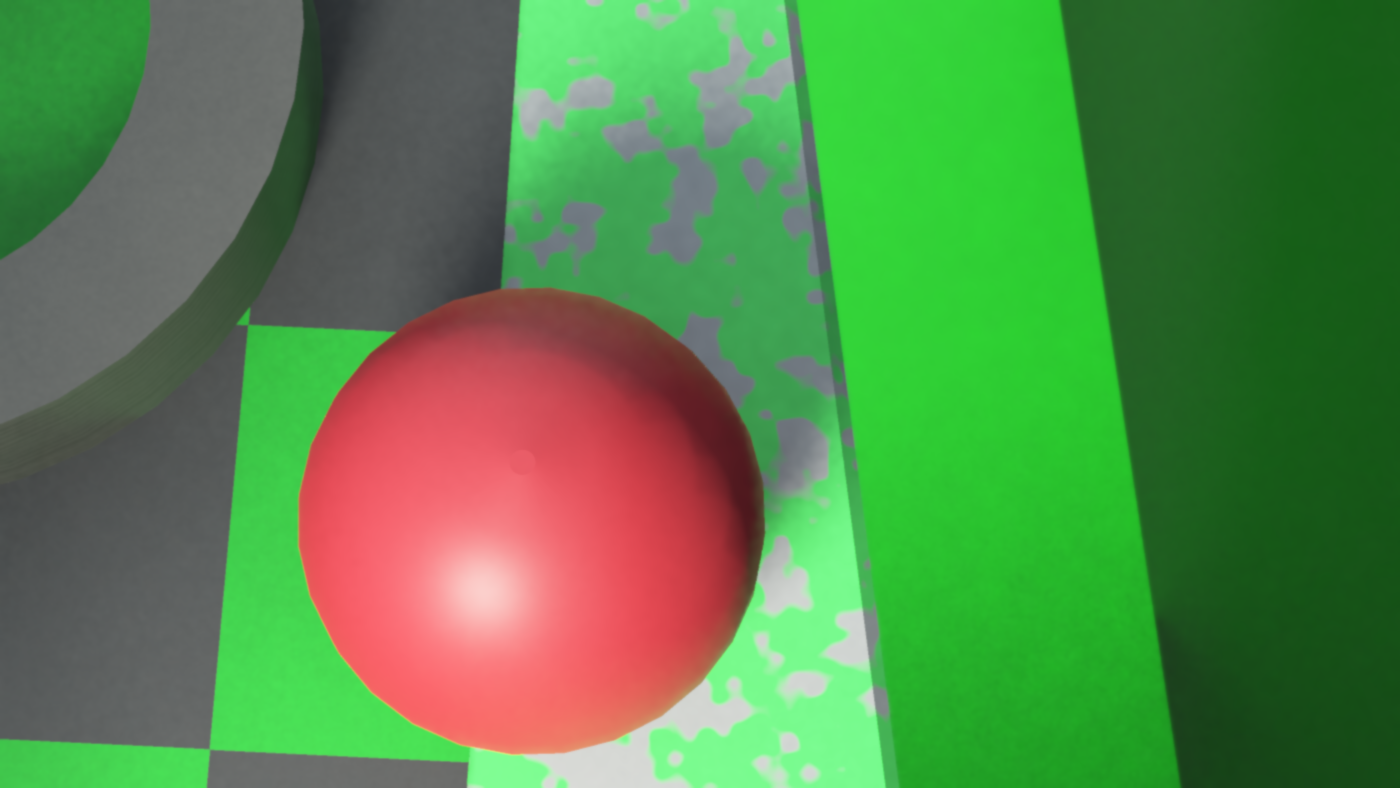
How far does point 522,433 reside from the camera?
350mm

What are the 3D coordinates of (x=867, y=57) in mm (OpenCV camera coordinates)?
(66, -132, 1216)

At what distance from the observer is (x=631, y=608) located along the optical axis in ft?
1.157

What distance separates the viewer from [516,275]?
41.5 cm

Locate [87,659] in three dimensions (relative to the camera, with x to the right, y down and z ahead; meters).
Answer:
(-0.079, 0.034, 0.400)

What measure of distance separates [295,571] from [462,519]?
0.061 meters

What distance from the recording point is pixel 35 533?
0.405 m

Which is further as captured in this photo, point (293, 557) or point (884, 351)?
point (884, 351)

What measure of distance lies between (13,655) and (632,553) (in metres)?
0.096

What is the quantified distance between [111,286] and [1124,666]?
805 mm

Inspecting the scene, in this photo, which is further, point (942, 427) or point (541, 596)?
point (942, 427)

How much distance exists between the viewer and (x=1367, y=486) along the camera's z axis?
820mm

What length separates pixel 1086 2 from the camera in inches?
45.76

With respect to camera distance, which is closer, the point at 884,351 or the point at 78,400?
the point at 78,400

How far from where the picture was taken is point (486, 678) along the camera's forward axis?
1.163 feet

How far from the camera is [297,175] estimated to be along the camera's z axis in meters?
0.410

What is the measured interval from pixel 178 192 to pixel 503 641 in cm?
8.1
